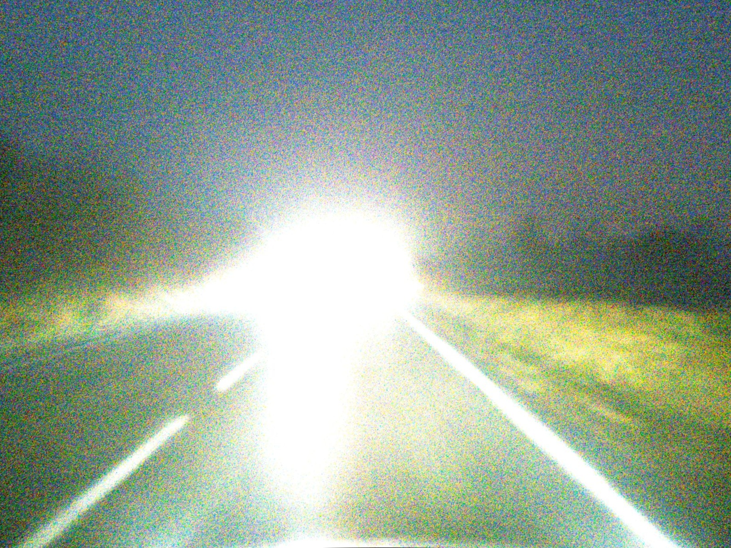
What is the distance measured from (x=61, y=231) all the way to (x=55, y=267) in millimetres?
1180

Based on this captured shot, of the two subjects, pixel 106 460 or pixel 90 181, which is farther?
pixel 90 181

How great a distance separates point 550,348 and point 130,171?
849 inches

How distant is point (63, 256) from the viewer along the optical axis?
25.6 metres

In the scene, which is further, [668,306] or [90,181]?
[90,181]

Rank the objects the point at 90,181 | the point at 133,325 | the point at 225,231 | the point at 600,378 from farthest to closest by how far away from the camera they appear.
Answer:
the point at 225,231 → the point at 90,181 → the point at 133,325 → the point at 600,378

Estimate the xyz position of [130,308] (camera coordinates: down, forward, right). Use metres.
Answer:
(1.23, 27.48, -8.67)

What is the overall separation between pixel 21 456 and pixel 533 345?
1340 centimetres

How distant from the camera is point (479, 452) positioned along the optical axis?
20.7 feet

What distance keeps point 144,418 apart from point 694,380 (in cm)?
765

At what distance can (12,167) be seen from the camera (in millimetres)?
22233

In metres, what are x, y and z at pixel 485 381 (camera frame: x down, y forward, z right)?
(1.46, 10.56, 1.72)

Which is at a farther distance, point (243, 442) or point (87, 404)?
point (87, 404)

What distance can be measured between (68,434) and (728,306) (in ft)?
37.4

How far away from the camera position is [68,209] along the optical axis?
25025mm

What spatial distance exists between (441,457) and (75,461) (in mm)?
2971

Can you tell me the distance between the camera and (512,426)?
25.0 feet

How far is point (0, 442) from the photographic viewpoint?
655cm

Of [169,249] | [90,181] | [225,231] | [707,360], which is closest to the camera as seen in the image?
[707,360]

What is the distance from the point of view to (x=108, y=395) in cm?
914

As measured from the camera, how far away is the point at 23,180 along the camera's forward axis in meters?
21.6

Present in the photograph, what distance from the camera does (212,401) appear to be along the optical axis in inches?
341

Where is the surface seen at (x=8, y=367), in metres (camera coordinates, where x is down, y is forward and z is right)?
(1.40, 11.69, -5.59)
